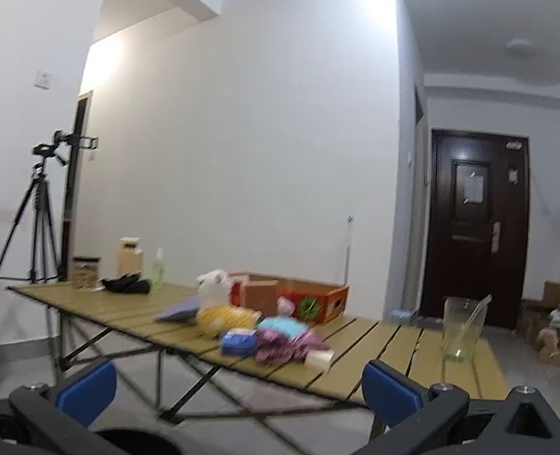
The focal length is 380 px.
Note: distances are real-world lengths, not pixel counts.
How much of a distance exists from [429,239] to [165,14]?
358.4cm

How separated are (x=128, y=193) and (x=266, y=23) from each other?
177.0 cm

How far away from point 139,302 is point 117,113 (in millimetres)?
2851

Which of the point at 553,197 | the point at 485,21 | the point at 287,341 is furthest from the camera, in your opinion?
the point at 553,197

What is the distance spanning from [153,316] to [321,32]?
2.228m

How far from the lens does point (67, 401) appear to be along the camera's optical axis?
0.085 m

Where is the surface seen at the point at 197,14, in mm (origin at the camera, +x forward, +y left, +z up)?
(2718, 619, 1777)

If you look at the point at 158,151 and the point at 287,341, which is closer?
the point at 287,341

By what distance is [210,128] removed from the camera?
2.628 m

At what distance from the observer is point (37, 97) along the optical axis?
150.0 cm

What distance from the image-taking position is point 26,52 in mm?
1389

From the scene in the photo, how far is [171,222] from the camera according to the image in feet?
8.957

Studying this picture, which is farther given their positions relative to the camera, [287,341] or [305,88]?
[305,88]

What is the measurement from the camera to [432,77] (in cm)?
386.6

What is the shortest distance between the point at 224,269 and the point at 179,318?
175.9 cm

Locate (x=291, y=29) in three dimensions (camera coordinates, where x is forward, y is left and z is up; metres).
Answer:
(2.405, -0.109, 1.396)

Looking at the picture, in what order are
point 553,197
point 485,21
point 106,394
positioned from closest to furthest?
point 106,394
point 485,21
point 553,197

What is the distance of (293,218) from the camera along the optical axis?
90.08 inches

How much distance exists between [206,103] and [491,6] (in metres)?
2.527

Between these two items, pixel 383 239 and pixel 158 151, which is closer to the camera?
pixel 383 239

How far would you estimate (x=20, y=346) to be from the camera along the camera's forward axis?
146.5 centimetres

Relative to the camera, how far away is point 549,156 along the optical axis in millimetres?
3448

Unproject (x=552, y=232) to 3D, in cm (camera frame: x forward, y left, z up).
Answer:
(339.1, -303.3, 5.6)
